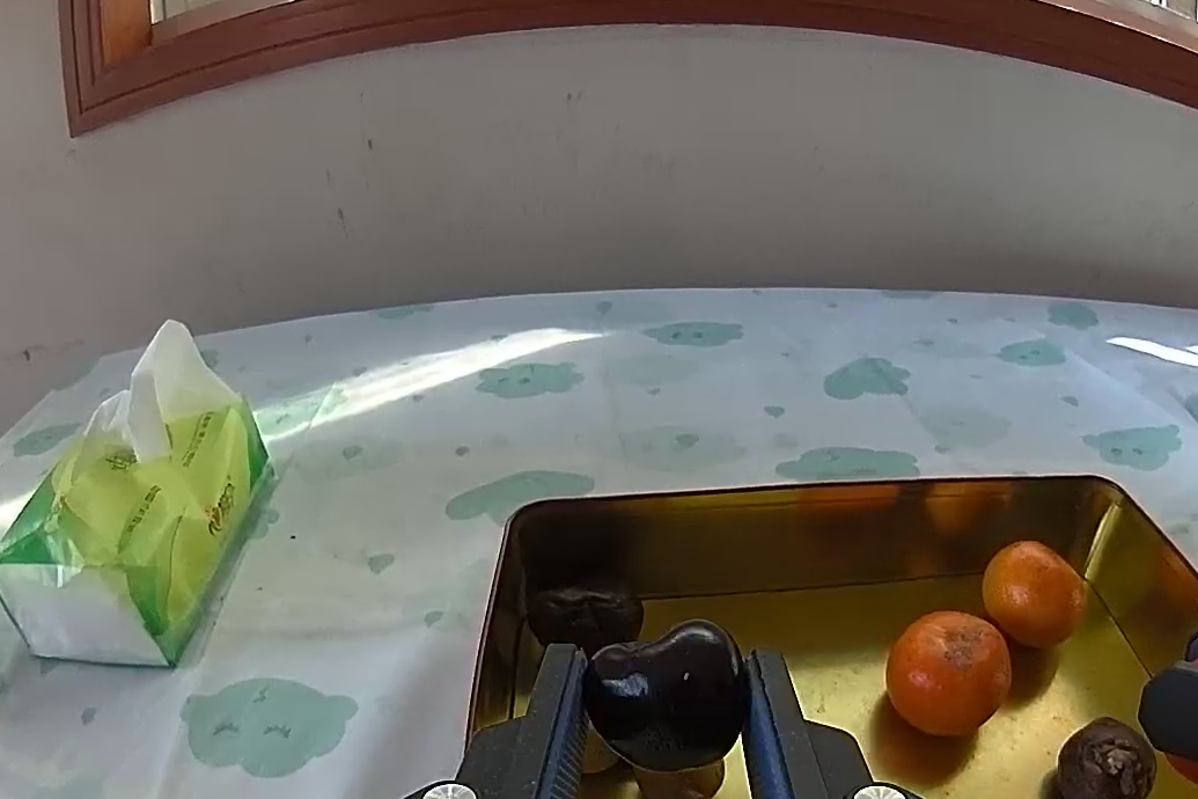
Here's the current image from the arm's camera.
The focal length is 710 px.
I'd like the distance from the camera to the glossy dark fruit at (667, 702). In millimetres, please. 110 mm
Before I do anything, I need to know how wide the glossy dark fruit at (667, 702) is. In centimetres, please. 2.6 cm
